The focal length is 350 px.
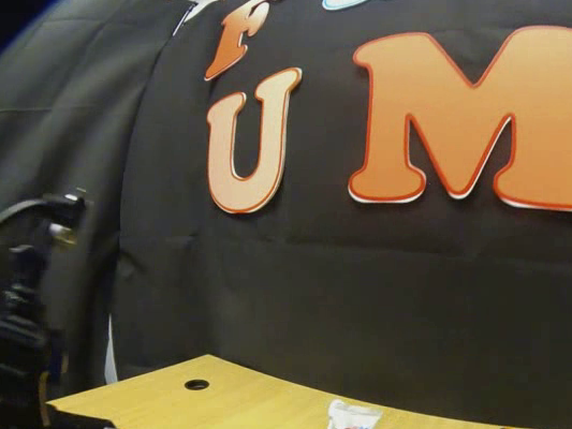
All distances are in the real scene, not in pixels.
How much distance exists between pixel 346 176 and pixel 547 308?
36.0 cm

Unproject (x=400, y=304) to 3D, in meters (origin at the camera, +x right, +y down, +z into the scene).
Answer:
(0.163, 0.146, 0.453)

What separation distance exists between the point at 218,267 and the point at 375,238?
409mm

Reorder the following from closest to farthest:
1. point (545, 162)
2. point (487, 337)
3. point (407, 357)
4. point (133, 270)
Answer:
point (545, 162), point (487, 337), point (407, 357), point (133, 270)

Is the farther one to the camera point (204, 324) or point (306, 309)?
point (204, 324)

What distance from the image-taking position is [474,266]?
37.8 centimetres

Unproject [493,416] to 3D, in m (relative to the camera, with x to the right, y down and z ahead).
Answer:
(0.286, 0.336, 0.347)

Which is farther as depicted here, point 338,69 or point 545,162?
point 338,69

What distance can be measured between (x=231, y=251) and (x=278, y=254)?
0.146 m

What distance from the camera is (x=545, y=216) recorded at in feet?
1.037

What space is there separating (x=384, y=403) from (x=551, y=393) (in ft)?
0.926

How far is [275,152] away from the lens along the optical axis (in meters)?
0.629

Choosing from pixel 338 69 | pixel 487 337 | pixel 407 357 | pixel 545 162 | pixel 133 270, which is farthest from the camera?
pixel 133 270

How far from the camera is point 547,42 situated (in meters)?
0.307

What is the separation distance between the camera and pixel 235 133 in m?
0.725

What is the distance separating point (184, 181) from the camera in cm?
86.8

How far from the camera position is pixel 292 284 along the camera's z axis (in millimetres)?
599

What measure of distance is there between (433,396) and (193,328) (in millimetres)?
619

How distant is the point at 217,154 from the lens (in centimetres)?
77.1

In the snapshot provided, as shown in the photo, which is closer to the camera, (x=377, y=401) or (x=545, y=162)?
(x=545, y=162)

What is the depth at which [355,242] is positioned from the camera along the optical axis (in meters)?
0.506

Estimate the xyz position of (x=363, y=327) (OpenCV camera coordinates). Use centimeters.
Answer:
(11.7, 20.1, 49.8)

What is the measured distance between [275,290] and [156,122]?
2.178 feet
